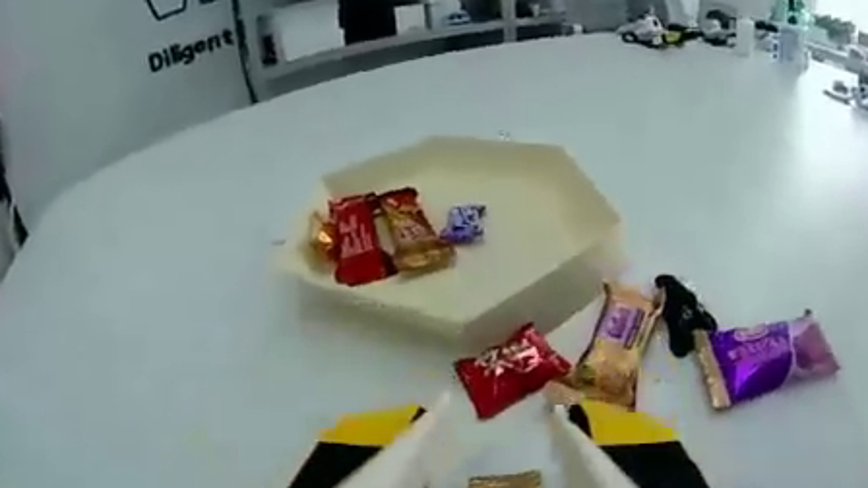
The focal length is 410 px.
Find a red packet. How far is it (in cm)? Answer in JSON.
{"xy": [522, 363], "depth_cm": 16.8}
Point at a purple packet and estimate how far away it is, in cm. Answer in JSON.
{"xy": [746, 361], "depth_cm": 15.0}
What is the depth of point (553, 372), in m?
0.165
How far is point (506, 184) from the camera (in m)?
0.310
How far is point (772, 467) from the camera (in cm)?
11.7
